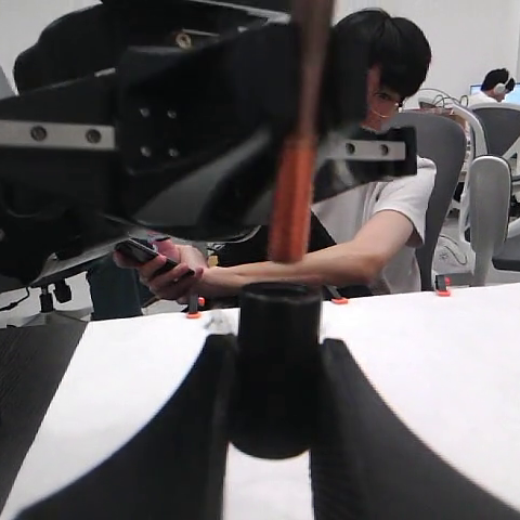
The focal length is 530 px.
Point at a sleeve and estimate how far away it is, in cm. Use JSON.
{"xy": [405, 195], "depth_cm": 93.0}
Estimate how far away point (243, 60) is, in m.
0.112
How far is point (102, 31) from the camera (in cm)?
18.3
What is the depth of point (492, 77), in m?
3.656
